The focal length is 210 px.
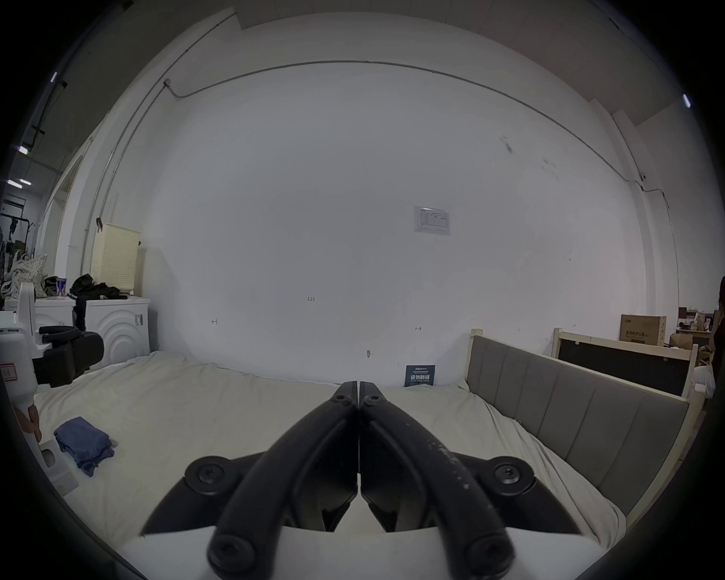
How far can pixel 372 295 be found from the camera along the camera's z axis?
118.0 centimetres

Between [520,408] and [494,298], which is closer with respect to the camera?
[520,408]

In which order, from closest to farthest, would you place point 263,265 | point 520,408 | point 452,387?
point 520,408 < point 452,387 < point 263,265

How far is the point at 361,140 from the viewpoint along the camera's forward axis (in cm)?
120.4

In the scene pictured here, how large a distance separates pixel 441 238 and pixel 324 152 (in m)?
0.92

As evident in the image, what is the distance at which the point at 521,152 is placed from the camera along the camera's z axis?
48.66 inches

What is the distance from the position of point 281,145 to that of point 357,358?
4.826 ft

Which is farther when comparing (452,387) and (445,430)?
(452,387)

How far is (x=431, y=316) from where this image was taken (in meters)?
1.18

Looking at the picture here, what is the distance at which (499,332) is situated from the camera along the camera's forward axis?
1188 mm

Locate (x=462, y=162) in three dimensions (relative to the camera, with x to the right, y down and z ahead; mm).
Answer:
(697, -896, 1218)

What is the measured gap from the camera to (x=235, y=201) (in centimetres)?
117.6

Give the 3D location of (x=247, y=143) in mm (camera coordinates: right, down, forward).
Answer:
(-849, -1084, 1184)

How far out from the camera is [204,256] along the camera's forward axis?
3.817ft

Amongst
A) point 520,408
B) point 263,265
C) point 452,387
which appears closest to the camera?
point 520,408

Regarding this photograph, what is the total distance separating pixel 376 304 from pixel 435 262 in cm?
42.2

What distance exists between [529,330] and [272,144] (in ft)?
7.28

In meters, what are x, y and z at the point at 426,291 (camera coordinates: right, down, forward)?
(0.363, 0.003, 1.188)

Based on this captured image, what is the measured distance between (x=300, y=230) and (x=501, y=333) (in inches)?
55.45

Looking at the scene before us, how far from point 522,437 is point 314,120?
2.06 meters

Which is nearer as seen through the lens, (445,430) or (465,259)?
(445,430)

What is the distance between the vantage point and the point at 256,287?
116.5cm

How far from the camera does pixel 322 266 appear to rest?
3.867 ft
